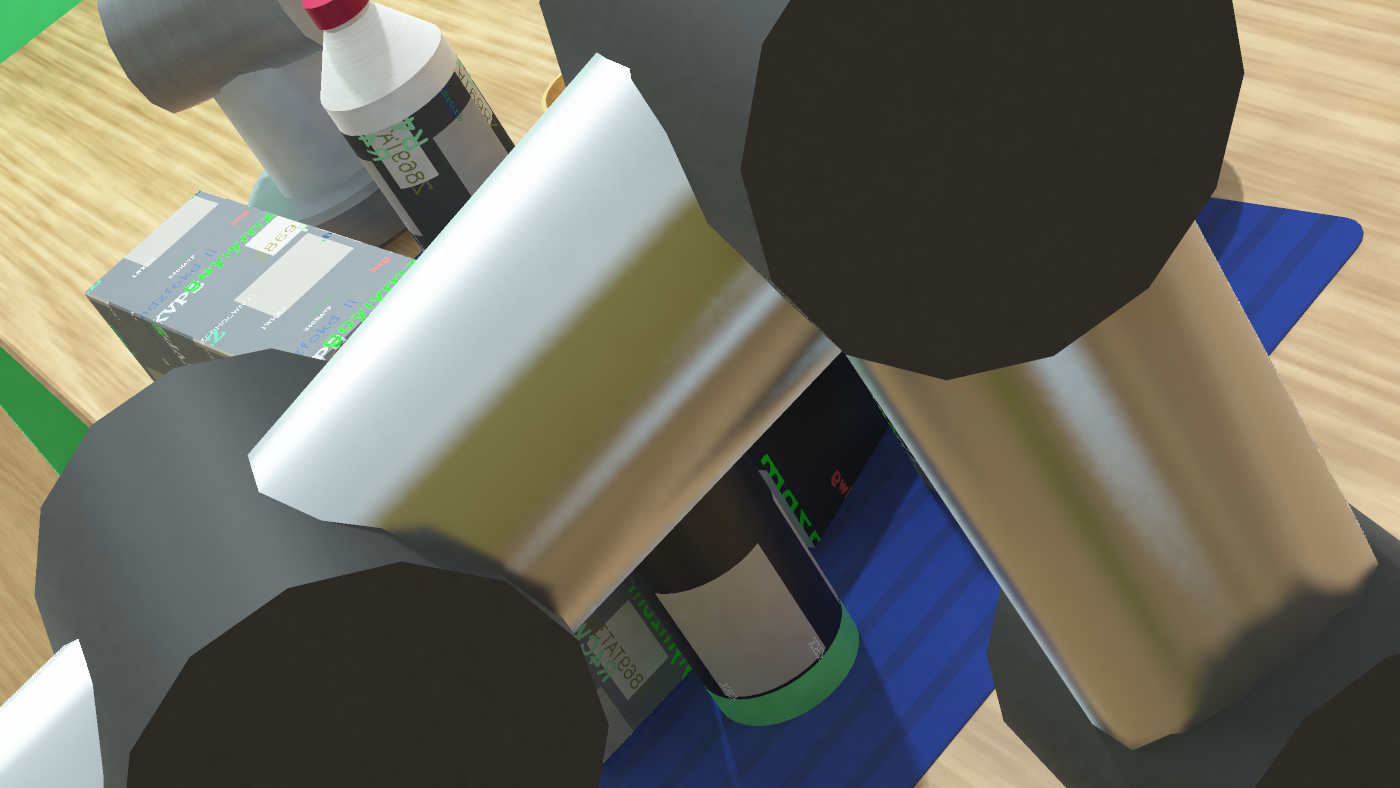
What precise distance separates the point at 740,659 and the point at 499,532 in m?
0.402

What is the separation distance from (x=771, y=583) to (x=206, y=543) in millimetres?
394

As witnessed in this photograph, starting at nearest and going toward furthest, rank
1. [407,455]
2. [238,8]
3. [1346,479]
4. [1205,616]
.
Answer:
[407,455] → [1205,616] → [1346,479] → [238,8]

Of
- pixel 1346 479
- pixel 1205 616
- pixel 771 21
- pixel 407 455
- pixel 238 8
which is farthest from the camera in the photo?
pixel 238 8

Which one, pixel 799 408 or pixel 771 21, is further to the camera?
pixel 799 408

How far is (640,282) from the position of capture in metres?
0.498

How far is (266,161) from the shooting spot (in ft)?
4.462

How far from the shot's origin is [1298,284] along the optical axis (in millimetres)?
976

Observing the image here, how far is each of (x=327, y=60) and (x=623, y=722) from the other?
428 millimetres

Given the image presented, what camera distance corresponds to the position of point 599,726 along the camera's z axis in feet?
1.781

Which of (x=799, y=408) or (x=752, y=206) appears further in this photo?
(x=799, y=408)

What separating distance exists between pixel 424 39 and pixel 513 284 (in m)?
0.756

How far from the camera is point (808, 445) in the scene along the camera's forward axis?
992mm

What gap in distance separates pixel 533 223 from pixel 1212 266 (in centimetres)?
14.6

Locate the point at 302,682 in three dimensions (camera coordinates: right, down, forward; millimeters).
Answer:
(-79, 57, 511)

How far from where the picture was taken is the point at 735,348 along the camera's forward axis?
1.657 ft

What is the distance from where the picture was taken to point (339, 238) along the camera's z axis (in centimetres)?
91.3

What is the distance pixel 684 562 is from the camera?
88.5cm

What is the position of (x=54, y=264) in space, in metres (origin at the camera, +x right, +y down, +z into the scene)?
(-0.390, -0.078, 1.551)

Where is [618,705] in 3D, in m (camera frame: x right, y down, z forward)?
(-0.030, 0.116, 0.958)

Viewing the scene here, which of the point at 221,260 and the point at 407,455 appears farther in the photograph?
the point at 221,260

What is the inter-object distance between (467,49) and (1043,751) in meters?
0.920

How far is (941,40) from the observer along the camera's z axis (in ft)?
1.507
